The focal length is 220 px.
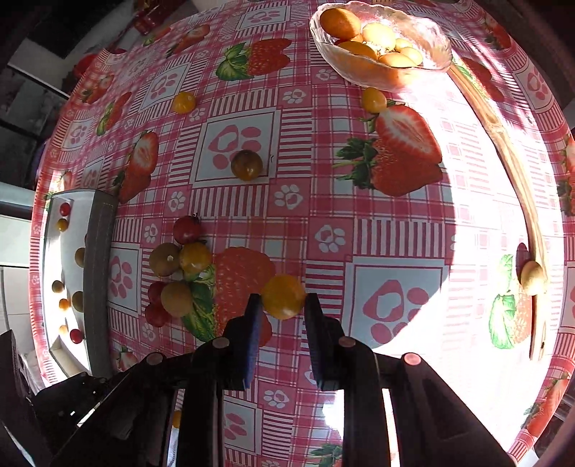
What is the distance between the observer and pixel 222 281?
0.154 m

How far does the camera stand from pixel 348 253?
0.446 ft

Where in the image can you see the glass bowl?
[431, 39]

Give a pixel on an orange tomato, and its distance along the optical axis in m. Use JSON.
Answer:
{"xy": [283, 296], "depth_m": 0.109}

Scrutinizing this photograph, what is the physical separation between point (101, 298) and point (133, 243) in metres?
0.081

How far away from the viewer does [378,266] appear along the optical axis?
0.430ft

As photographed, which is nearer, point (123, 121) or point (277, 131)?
point (277, 131)

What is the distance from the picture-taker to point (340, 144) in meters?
0.143

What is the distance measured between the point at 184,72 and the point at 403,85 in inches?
9.77

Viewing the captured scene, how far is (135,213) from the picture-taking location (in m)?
0.183

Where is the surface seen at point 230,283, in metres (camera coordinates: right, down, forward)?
(-0.037, 0.027, 0.153)

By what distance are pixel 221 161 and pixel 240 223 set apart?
0.184ft

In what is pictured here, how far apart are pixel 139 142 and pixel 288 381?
0.277 metres

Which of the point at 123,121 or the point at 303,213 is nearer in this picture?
the point at 303,213

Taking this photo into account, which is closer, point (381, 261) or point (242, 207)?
point (381, 261)

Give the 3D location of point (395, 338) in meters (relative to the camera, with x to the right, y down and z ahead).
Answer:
(0.075, 0.062, 0.123)

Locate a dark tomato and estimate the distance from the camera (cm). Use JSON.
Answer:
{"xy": [246, 165], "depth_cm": 14.1}

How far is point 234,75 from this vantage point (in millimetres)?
173

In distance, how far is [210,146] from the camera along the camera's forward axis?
16.9 cm

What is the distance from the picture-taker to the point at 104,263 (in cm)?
18.0
